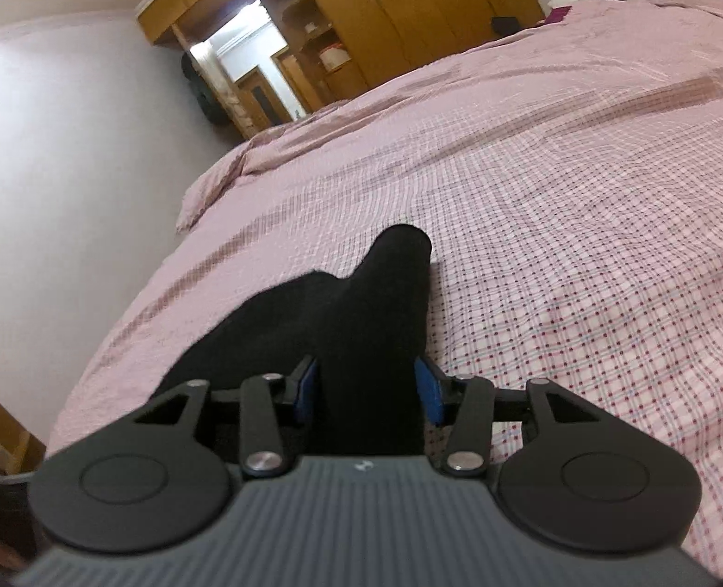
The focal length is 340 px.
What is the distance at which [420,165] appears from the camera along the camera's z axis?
41.6 centimetres

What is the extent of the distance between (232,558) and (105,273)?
208.9 centimetres

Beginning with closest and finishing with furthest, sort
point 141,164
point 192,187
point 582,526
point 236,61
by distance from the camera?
point 582,526, point 192,187, point 141,164, point 236,61

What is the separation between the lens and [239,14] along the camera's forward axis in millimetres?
2466

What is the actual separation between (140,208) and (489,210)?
2308 millimetres

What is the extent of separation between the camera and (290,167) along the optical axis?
90.2 cm

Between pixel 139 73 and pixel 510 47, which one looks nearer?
pixel 510 47

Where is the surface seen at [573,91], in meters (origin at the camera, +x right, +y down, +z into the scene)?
(0.294, -0.278, 0.346)

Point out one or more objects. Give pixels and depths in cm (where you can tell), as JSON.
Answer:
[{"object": "pale wall", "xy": [73, 155]}, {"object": "bedspread", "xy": [568, 201], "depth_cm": 22.1}]

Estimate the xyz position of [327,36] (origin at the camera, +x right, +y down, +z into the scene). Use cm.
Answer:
(-30.9, -226.5, 240.3)

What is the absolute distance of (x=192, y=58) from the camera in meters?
2.16

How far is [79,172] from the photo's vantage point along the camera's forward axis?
1.45 m

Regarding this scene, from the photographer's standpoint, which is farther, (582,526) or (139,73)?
(139,73)

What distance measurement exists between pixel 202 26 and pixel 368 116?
9.675 ft

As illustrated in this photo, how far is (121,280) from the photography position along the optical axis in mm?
1641

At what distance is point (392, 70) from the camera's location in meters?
2.38

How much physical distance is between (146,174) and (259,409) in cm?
256.1

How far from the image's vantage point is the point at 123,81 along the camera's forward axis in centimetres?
179.2
